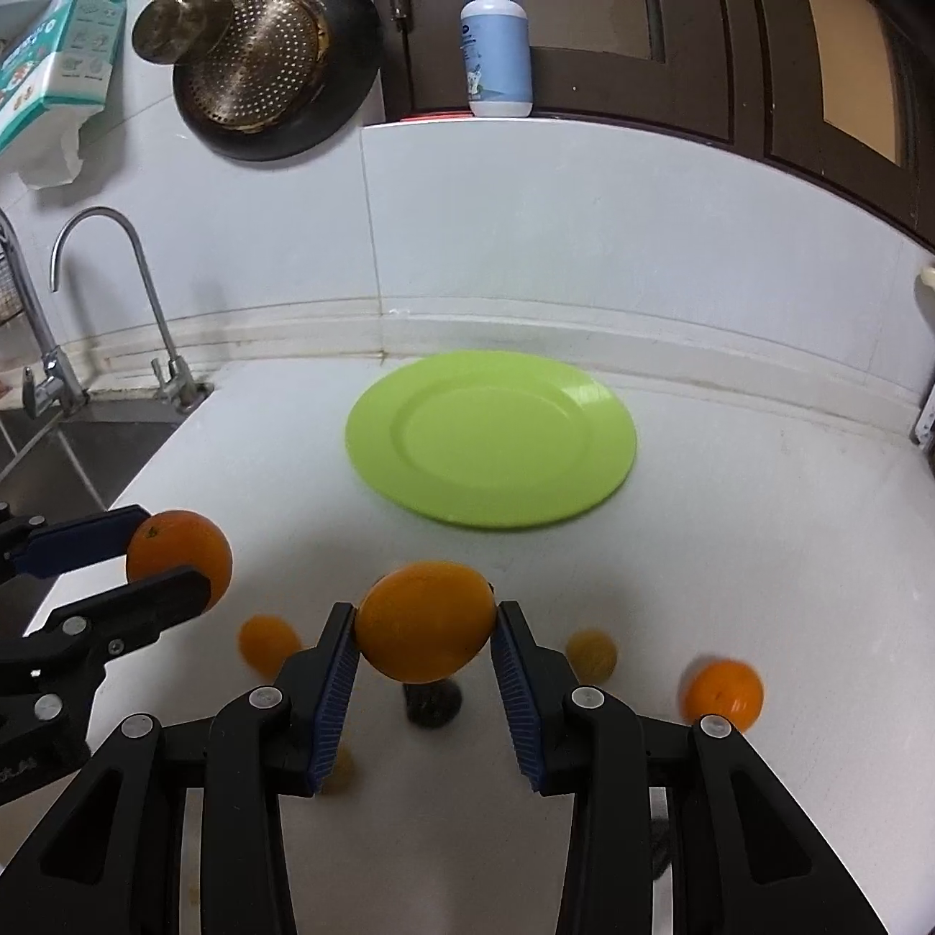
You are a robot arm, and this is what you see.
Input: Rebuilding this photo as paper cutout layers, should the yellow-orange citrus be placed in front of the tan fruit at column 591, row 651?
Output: yes
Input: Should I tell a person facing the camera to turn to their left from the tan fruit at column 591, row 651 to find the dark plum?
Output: no
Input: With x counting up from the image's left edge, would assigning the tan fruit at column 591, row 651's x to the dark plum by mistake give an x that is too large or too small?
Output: too large
